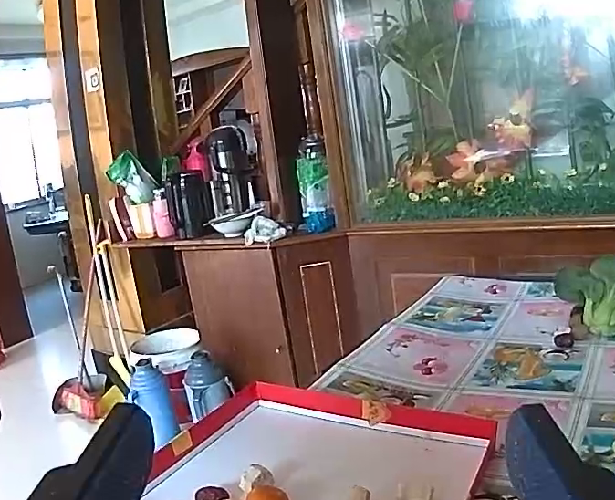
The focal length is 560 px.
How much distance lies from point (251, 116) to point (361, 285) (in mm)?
775

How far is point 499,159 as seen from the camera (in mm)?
1517

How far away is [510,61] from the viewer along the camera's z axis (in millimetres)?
1448

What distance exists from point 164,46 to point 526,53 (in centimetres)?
157.8

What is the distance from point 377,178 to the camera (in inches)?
68.53

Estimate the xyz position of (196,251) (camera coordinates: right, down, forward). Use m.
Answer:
(-0.375, 0.004, 1.882)

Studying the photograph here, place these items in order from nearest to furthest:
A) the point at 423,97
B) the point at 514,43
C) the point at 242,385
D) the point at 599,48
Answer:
1. the point at 599,48
2. the point at 514,43
3. the point at 423,97
4. the point at 242,385

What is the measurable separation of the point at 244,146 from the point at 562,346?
1614 millimetres

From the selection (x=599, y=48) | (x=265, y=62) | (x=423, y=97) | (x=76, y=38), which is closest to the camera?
(x=599, y=48)

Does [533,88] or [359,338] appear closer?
[533,88]

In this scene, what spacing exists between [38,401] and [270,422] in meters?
2.354

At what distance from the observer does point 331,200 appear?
5.757 ft

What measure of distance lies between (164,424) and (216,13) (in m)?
4.845

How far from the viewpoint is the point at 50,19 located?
2.181 m

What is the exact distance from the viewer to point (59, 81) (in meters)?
2.222

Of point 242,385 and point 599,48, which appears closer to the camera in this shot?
point 599,48

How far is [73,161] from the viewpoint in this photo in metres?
2.268

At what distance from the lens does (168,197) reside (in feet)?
6.246

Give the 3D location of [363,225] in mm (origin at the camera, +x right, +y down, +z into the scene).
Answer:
(173, -75, 1735)

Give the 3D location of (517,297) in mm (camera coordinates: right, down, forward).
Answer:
(319, 72, 811)

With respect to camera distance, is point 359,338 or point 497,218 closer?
point 497,218

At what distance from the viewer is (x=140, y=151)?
224.5 centimetres
